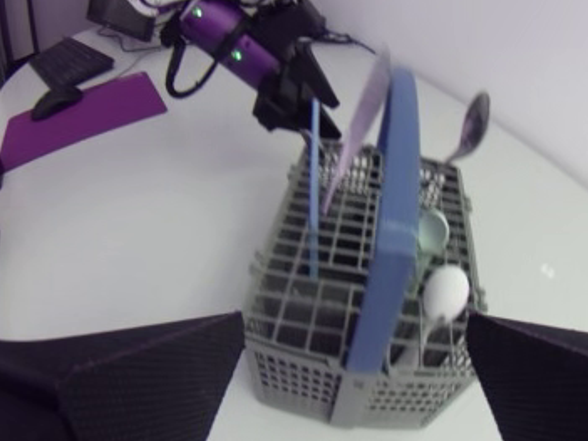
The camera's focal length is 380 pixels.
Q1. The point at 419,42 — depth? I need it in cm.
A1. Approximately 78.1 centimetres.

Q2. Which is farther from the spot the photo was taken from, the point at 64,134 or the point at 300,74?
A2. The point at 64,134 is further away.

Q3. Estimate depth: the point at 195,171. I need it in cm.
A3. Its depth is about 51.8 centimetres.

Q4. How far does the point at 419,42 sit from the point at 245,408? I need it in cm.
A4. approx 81.9 centimetres

